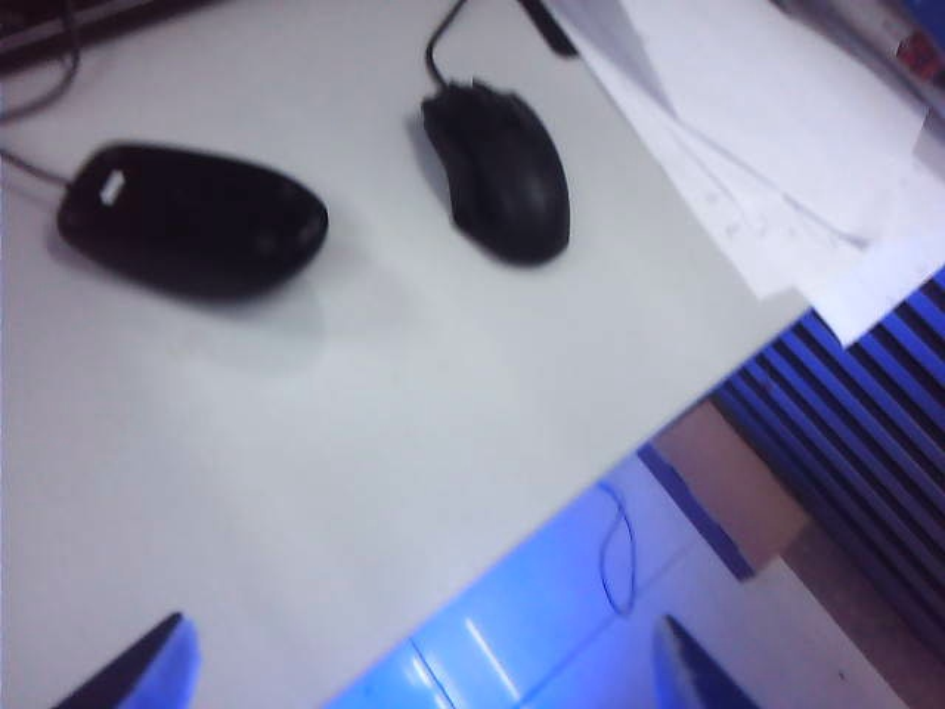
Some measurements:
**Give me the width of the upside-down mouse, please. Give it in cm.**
6.3 centimetres

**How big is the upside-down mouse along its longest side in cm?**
10.5 centimetres

